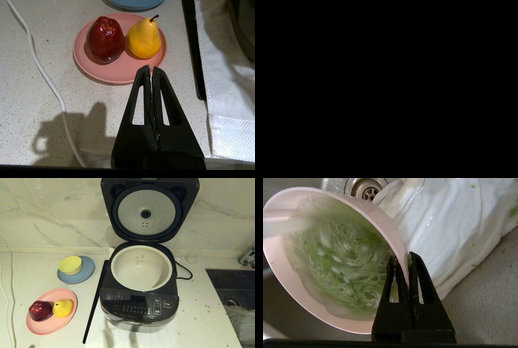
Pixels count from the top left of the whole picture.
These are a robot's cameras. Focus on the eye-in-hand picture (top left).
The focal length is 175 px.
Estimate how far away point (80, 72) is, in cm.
33.5
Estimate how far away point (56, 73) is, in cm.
33.3
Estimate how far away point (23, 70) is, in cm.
33.6
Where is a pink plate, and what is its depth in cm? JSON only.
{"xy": [120, 69], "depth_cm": 33.8}
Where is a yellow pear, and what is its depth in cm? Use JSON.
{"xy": [144, 38], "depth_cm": 31.6}
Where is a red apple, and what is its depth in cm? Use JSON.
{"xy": [105, 38], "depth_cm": 28.9}
